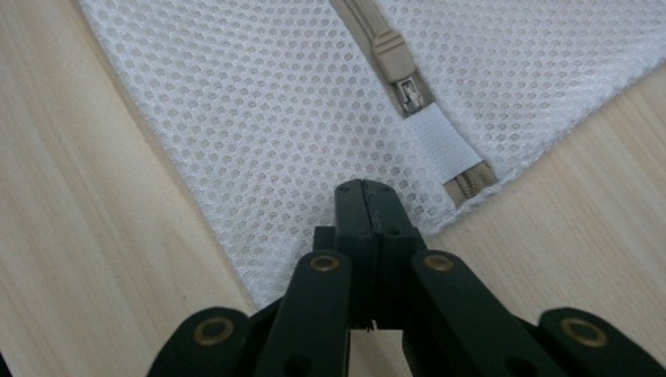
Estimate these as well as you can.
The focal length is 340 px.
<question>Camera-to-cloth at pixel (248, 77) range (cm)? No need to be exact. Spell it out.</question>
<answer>Twelve centimetres.</answer>
